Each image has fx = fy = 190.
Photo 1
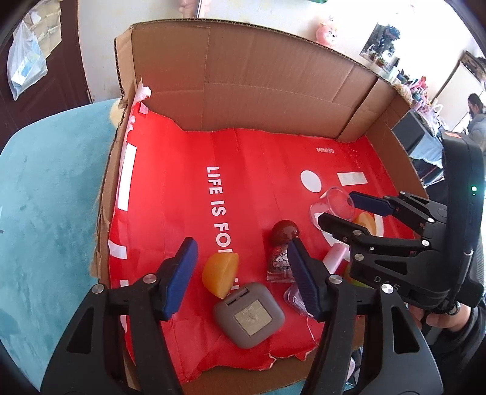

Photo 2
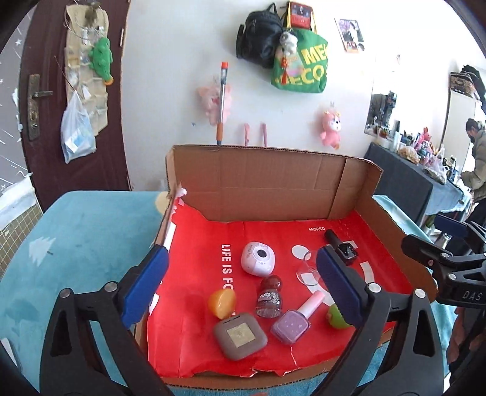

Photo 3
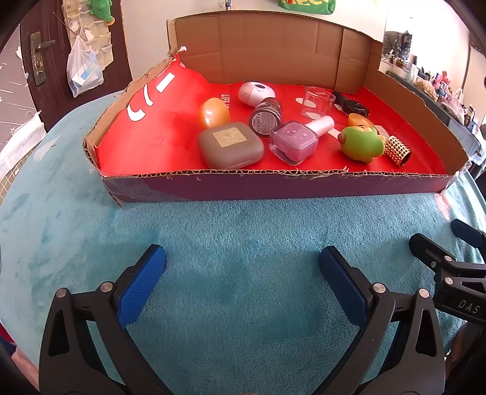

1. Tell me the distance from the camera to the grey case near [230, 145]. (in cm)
around 14.1 cm
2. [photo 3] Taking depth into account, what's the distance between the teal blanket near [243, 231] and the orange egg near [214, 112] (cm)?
around 11.1 cm
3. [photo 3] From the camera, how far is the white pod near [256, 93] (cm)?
around 19.8 cm
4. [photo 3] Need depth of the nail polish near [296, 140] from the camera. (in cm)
around 14.4 cm
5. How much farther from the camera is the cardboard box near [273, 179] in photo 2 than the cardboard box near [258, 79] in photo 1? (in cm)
13.0 cm
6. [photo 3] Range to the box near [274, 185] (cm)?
around 10.9 cm
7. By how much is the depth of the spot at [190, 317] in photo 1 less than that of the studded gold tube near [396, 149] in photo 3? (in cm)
3.3 cm
